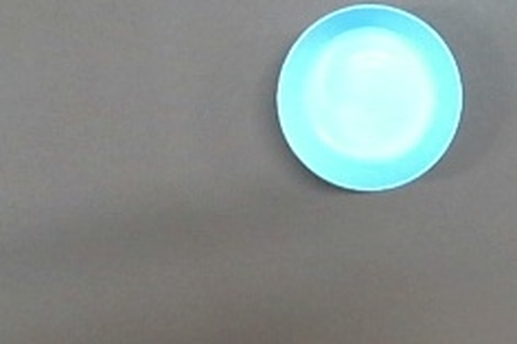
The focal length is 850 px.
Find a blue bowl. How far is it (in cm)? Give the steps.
Location: (371, 95)
Endpoints: (277, 98), (463, 98)
Size in the image = 463 - 277 = 186 px
Physical size ≈ 12.5 cm
Distance from the camera = focal length * physical size / size in the image = 850 * 12.5 / 186 = 57.1 cm
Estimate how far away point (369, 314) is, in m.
0.625
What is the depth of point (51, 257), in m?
0.627
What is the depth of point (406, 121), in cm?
58.6
